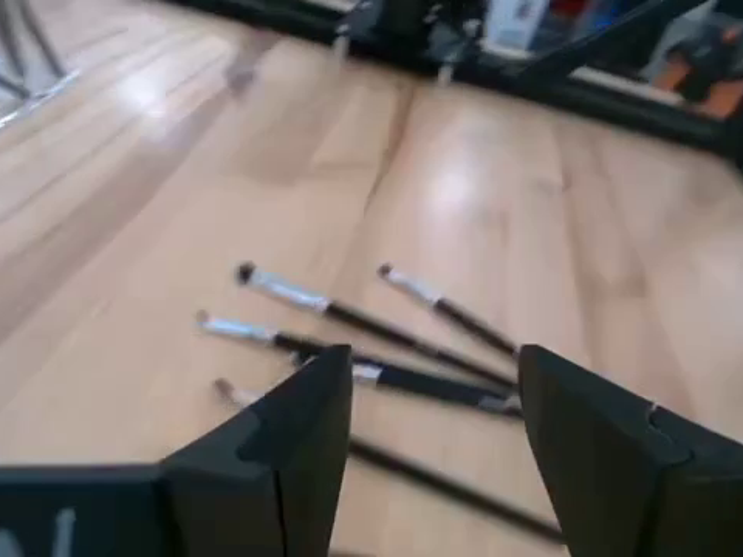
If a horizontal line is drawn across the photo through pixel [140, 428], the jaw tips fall above it.
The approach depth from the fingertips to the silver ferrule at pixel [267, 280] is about 13cm.
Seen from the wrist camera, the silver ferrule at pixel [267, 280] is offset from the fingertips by 7cm left.
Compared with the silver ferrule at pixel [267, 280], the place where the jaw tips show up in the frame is lower.
